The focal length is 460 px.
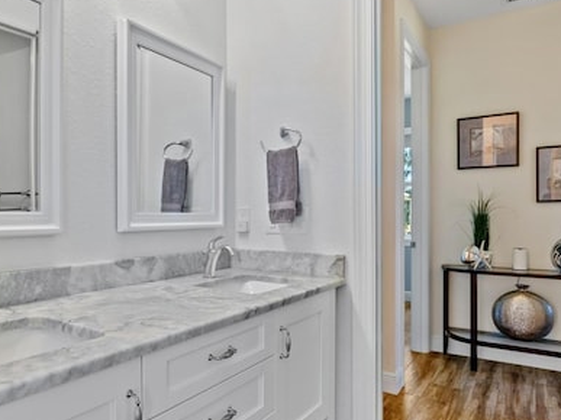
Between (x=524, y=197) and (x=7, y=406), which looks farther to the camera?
(x=524, y=197)

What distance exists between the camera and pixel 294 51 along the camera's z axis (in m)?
2.16

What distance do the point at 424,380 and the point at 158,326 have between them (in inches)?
103

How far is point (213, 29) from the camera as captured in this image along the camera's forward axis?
2.23 m

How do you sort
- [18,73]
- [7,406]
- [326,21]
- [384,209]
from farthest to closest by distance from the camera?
[384,209] > [326,21] > [18,73] > [7,406]

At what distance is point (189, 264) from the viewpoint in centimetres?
202

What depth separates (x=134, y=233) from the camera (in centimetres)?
174

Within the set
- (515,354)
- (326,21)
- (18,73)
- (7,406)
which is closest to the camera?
(7,406)

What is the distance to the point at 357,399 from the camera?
78.6 inches

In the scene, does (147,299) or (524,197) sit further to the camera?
(524,197)

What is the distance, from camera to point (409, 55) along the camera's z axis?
3.68 metres

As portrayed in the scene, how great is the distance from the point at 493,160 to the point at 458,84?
0.66 meters

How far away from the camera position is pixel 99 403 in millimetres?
876

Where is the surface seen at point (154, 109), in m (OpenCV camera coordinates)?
(-0.52, -0.41, 1.86)

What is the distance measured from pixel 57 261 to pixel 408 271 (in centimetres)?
520

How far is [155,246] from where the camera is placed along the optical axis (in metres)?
1.86

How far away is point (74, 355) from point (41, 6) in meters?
1.14

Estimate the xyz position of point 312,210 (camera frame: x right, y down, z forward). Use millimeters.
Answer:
(131, 4, 2108)

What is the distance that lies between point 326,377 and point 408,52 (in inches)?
102

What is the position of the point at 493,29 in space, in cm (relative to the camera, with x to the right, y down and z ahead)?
(157, -136, 381)

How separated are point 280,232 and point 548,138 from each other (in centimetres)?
243

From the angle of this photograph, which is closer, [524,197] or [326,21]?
[326,21]

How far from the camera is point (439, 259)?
393 cm
